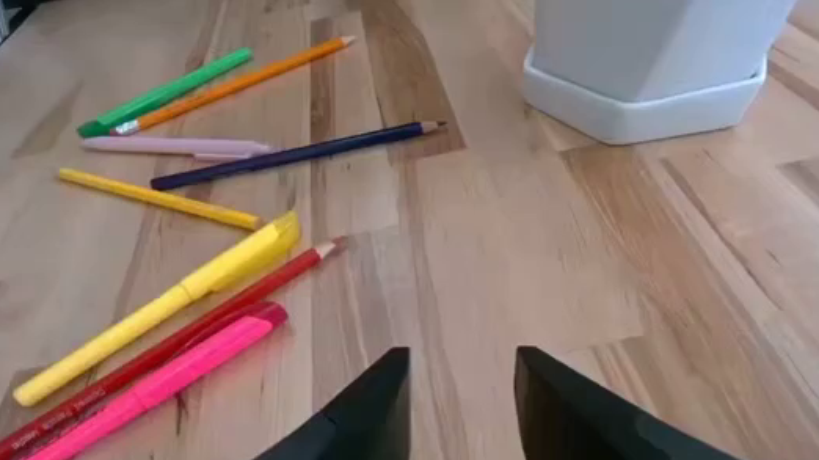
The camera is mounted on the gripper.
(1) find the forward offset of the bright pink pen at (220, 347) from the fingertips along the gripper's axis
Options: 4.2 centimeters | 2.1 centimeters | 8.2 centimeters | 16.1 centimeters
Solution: 8.2 centimeters
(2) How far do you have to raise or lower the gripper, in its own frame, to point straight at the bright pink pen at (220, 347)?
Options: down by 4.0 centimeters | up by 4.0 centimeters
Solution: down by 4.0 centimeters
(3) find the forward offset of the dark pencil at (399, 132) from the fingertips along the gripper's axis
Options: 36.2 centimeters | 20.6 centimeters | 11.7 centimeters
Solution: 20.6 centimeters
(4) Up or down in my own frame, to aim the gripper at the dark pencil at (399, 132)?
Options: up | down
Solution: up
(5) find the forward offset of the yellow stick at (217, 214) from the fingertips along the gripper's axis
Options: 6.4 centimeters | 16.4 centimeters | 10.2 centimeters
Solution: 16.4 centimeters
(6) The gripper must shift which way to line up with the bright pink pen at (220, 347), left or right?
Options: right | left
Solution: left
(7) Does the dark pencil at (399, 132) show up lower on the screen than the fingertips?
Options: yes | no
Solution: no
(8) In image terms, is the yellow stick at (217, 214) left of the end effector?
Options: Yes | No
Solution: Yes
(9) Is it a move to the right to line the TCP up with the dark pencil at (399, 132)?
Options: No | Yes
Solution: No
